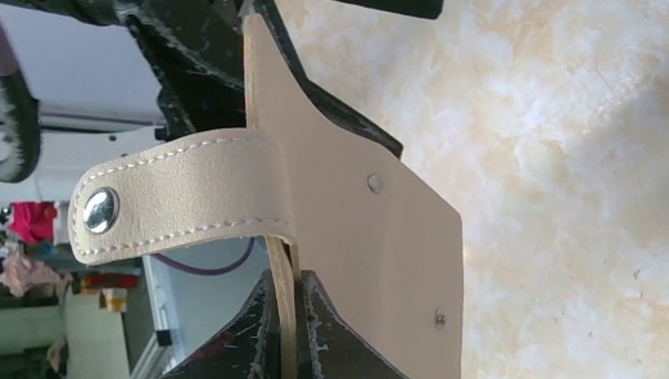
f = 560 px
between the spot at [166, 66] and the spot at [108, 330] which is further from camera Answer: the spot at [108, 330]
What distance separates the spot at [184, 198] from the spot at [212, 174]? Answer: around 0.007 meters
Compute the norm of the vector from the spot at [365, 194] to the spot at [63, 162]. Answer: around 0.379 meters
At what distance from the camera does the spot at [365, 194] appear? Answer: around 0.169 meters
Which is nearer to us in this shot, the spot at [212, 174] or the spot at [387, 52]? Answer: the spot at [212, 174]
